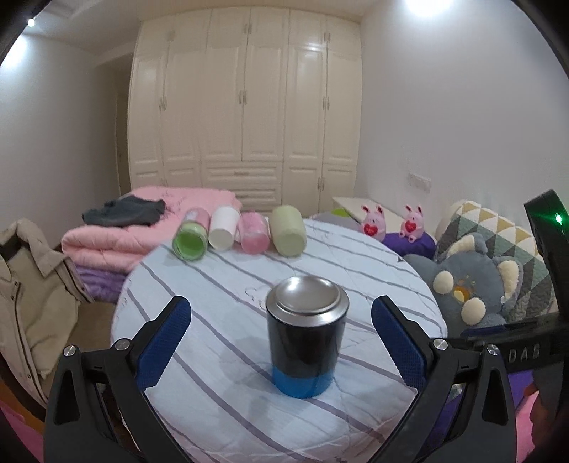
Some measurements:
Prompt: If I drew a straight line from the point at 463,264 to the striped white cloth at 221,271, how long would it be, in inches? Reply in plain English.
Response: Straight-line distance, the point at 463,264 to the striped white cloth at 221,271: 32.0 in.

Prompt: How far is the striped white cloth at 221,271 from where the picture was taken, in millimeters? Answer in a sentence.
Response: The striped white cloth at 221,271 appears at a camera distance of 372 mm.

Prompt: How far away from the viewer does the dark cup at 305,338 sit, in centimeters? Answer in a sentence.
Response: From the viewpoint of this photo, the dark cup at 305,338 is 13.8 cm away.

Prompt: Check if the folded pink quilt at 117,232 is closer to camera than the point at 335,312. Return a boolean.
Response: false

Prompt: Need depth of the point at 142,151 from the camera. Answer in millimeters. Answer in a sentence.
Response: Relative to the camera, the point at 142,151 sits at a depth of 1767 mm.

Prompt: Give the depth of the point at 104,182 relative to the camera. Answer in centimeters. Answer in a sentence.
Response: The distance from the camera to the point at 104,182 is 250.6 cm.

